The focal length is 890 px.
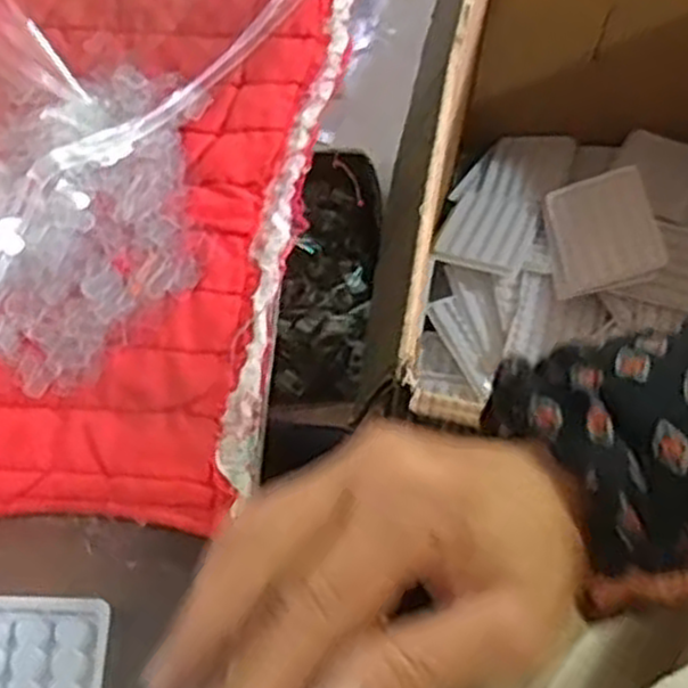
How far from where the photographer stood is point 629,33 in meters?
0.888

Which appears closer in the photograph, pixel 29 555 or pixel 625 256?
pixel 29 555

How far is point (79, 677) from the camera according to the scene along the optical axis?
0.330 m

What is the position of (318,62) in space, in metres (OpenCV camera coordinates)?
(-0.013, -0.136, 0.431)

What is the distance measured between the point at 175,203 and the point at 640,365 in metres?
0.212

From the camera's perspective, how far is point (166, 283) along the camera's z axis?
388mm

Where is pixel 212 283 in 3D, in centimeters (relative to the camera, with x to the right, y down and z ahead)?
(-5.9, -2.7, 38.7)

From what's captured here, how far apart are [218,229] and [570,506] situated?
200 millimetres

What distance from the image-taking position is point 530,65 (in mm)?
955

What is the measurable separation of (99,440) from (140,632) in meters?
0.079

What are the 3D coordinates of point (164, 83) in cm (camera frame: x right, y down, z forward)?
(-8.7, -12.5, 42.2)

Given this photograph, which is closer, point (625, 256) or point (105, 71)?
point (105, 71)

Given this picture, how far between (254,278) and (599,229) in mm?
633

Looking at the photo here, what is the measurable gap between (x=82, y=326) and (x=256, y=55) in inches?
6.29

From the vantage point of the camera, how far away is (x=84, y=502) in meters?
0.354

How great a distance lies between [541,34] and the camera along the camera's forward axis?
91.8cm

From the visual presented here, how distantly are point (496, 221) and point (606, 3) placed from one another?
0.238 m

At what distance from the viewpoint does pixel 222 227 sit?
39.5cm

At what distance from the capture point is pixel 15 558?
1.142ft

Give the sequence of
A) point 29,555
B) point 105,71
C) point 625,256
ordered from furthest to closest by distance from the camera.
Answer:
point 625,256
point 105,71
point 29,555

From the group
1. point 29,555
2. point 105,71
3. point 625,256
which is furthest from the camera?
point 625,256

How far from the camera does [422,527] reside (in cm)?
24.6
